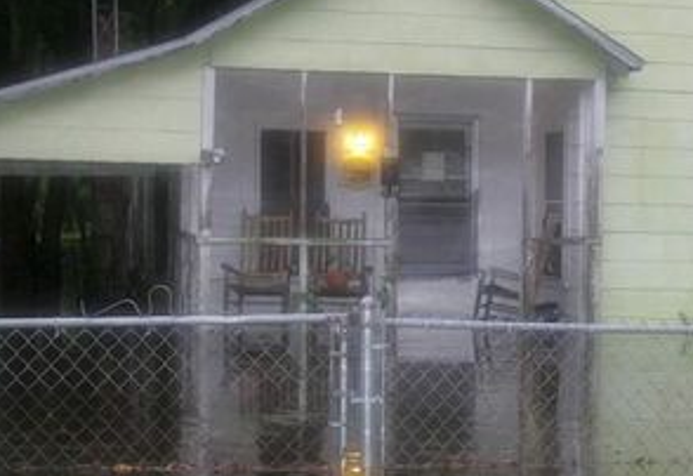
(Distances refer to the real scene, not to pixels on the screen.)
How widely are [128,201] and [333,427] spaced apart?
1730cm

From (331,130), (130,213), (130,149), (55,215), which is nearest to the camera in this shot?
(130,149)

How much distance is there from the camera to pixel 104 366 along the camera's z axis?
17.1m

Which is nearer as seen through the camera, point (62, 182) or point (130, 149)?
point (130, 149)

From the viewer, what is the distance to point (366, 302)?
8.05m

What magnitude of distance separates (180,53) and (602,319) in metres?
4.94

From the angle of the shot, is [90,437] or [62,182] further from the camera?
[62,182]

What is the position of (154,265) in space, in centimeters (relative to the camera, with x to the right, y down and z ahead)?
(-256, 37, 2370)

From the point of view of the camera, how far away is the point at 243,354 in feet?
54.1

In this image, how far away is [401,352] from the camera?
17.7 m

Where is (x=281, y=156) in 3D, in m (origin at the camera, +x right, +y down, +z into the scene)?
(-0.70, -0.89, 19.28)

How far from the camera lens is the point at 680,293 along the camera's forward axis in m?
17.6

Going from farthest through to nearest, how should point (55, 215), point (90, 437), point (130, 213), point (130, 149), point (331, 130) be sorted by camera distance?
point (55, 215) → point (130, 213) → point (331, 130) → point (130, 149) → point (90, 437)

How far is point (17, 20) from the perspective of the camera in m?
27.3

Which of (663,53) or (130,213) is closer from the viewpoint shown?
(663,53)

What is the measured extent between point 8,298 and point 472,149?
9976 millimetres

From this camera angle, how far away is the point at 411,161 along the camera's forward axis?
19.3 metres

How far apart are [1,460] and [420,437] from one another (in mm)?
2809

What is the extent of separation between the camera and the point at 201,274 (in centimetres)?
1600

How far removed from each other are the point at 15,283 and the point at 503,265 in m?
11.6

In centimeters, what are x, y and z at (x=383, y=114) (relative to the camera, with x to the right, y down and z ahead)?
(40, -134, 1903)

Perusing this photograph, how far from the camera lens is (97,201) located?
32256 mm

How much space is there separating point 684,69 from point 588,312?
106 inches
